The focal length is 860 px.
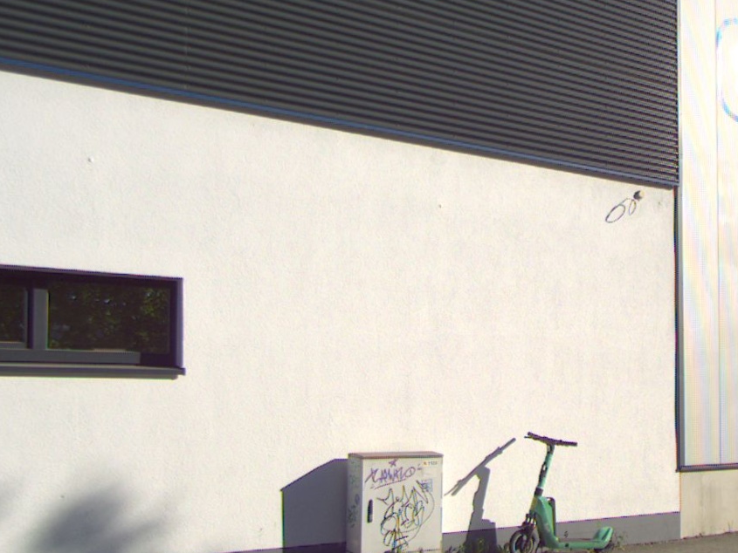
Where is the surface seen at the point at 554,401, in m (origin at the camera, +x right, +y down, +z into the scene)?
(1.91, 1.24, 8.68)

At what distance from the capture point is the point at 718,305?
385 inches

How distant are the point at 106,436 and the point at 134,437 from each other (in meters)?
0.19

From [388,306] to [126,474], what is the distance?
2.63 meters

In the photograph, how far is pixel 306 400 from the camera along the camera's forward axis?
7520 millimetres

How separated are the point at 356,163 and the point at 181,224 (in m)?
1.66

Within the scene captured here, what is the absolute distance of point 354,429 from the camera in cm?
773

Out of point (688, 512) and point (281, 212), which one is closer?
point (281, 212)

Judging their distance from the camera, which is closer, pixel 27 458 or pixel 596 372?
pixel 27 458

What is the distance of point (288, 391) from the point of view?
7.51m

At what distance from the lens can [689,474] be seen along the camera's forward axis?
9364 mm

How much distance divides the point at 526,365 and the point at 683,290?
2.37 metres

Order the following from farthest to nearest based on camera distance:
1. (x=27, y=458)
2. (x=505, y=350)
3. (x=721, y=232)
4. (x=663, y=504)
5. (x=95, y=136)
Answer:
(x=721, y=232), (x=663, y=504), (x=505, y=350), (x=95, y=136), (x=27, y=458)

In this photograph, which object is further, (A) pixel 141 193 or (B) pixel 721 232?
(B) pixel 721 232

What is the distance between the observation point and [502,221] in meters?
8.64

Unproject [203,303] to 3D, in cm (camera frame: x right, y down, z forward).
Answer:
(-133, 23, 732)

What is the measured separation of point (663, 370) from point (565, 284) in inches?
63.2

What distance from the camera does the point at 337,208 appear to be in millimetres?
7880

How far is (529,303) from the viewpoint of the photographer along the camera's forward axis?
8.65 metres

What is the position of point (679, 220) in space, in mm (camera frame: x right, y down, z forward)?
(3576, -646, 9649)

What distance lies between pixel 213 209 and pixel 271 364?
4.31 feet

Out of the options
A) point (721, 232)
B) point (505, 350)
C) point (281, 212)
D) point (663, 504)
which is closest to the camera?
point (281, 212)

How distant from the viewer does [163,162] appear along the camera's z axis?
7.30 metres
